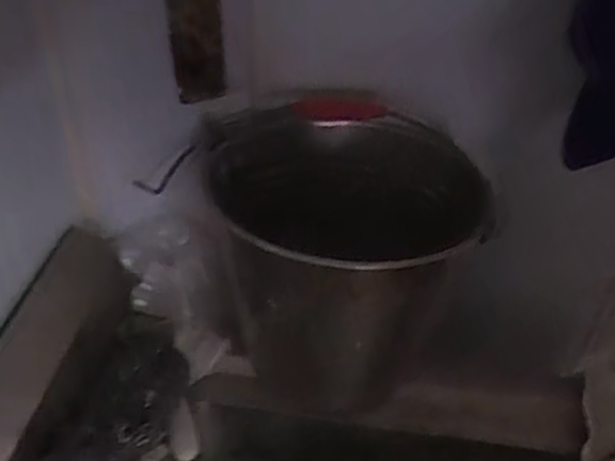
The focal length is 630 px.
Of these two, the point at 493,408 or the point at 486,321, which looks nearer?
the point at 493,408

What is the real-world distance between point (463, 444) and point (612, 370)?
15.4 centimetres

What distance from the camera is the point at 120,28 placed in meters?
0.367

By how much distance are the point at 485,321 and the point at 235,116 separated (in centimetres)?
41.6

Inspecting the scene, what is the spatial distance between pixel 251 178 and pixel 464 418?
300 mm

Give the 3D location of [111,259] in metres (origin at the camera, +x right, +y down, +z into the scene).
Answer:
(-0.186, 0.028, 0.603)

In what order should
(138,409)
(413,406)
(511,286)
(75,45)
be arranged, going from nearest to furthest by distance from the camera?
(75,45) → (138,409) → (413,406) → (511,286)

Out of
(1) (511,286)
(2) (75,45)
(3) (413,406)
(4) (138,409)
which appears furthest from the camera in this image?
(1) (511,286)

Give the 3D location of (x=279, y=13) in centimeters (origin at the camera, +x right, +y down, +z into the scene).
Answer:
(-2.9, -22.2, 64.8)

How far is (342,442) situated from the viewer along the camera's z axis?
58.5cm

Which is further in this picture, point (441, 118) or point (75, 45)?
point (441, 118)

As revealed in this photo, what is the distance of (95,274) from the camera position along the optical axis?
0.582m

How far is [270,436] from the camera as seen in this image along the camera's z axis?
59.8 cm

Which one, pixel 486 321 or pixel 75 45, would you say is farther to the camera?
pixel 486 321

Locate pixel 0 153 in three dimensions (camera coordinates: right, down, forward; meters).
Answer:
(-0.218, -0.055, 0.450)

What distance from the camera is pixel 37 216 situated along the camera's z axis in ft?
1.704

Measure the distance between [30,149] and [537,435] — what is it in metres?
0.490

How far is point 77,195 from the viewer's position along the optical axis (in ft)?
1.820

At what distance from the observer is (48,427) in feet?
1.493

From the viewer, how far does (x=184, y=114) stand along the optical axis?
0.554m

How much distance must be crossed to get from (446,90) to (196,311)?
1.027ft

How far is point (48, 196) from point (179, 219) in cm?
12.7

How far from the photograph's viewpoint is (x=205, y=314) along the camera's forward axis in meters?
0.596
